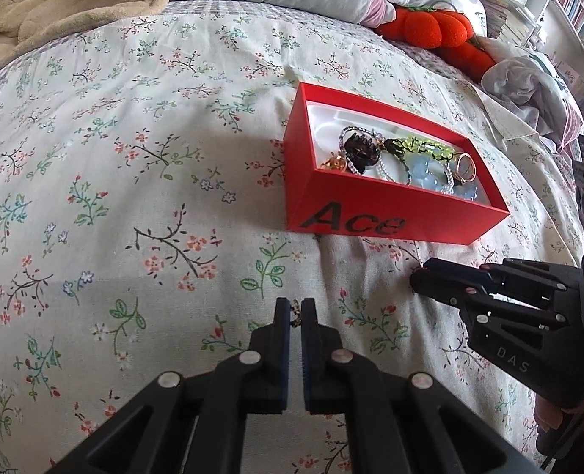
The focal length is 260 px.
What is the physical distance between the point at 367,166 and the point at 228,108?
0.136 meters

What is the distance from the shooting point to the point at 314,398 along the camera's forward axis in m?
0.065

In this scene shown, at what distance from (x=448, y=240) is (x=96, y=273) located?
0.841ft

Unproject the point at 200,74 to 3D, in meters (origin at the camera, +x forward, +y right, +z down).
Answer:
(0.272, -0.117, -0.208)

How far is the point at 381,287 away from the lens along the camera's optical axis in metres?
0.161

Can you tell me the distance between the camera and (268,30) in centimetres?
30.3

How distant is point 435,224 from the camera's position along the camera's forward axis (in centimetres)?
16.9

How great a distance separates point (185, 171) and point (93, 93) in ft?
0.685

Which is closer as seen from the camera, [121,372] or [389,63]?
[121,372]

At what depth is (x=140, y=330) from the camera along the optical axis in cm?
11.6

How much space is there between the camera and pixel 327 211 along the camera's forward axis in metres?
0.151

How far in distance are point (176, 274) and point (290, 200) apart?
84 millimetres

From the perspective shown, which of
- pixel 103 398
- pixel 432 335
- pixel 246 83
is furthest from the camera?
pixel 246 83

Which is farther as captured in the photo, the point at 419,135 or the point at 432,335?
the point at 419,135

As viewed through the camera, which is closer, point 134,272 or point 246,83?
point 134,272

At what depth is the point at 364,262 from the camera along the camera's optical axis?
16.9 cm

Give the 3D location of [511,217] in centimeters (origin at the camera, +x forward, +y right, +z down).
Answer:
(25.7, 29.4, -2.8)

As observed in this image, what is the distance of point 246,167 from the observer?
0.623ft

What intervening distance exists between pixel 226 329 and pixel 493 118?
0.627 meters

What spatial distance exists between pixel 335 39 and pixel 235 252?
399 millimetres

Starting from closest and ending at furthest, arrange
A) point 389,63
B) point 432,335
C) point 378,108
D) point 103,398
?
point 103,398
point 432,335
point 378,108
point 389,63

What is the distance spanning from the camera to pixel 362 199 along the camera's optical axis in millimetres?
142

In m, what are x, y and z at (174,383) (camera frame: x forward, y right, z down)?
(0.063, -0.035, 0.044)
